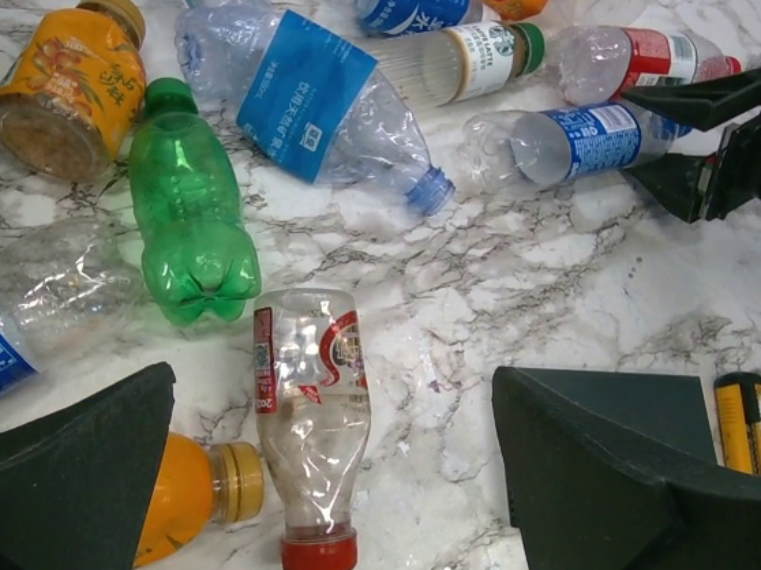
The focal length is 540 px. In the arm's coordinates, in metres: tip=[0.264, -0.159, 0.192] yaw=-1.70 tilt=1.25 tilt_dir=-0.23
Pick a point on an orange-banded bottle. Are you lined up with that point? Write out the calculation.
Orange-banded bottle: pixel (213, 484)
Where the gripper would land if it went straight down: (259, 439)
Offset right in the image ≈ -0.022 m
Offset up in the image ≈ -0.023 m
Image right, in the arm's axes = (cos(yaw), sin(yaw)) = (cos(-1.70), sin(-1.70)) = (-0.129, -0.992)
Image up, in the arm's axes = (-sin(yaw), cos(yaw)) = (0.992, -0.129)
Move = offset right × image right + offset up × image up = -0.022 × (-0.129, -0.992) + (-0.023) × (0.992, -0.129) = (-0.020, 0.025) m
Goal = tip + move = (0.264, -0.159) + (-0.020, 0.025) = (0.244, -0.134) m
Length of the move = √((-0.020)² + 0.025²) = 0.032 m
Lined up (within 0.02 m)? 0.032 ≥ 0.02, so no
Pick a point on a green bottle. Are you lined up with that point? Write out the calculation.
Green bottle: pixel (198, 255)
Where the gripper would land if it went straight down: (259, 439)
Offset right in the image ≈ -0.040 m
Offset up in the image ≈ 0.083 m
Image right, in the arm's axes = (cos(yaw), sin(yaw)) = (cos(-1.70), sin(-1.70)) = (-0.129, -0.992)
Image up, in the arm's axes = (-sin(yaw), cos(yaw)) = (0.992, -0.129)
Move = offset right × image right + offset up × image up = -0.040 × (-0.129, -0.992) + 0.083 × (0.992, -0.129) = (0.087, 0.029) m
Goal = tip + move = (0.264, -0.159) + (0.087, 0.029) = (0.351, -0.130) m
Length of the move = √(0.087² + 0.029²) = 0.092 m
Lined up (within 0.02 m)? 0.092 ≥ 0.02, so no
